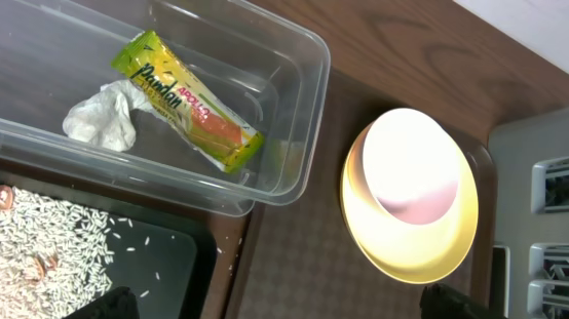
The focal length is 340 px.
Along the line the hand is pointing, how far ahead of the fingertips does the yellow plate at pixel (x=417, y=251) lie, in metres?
0.232
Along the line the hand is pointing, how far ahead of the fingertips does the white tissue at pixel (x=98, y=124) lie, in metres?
0.170
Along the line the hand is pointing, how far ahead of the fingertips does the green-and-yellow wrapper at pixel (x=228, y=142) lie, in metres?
0.218
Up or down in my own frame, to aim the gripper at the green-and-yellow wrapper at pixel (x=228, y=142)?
down
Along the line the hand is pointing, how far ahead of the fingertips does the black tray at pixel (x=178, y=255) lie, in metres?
0.160
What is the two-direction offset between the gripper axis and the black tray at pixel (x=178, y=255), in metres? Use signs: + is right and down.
(-0.086, 0.109)
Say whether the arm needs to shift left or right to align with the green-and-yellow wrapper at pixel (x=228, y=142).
left
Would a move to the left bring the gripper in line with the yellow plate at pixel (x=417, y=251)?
no
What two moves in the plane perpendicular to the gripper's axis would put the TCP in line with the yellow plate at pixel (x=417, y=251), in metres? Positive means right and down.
(0.156, 0.159)
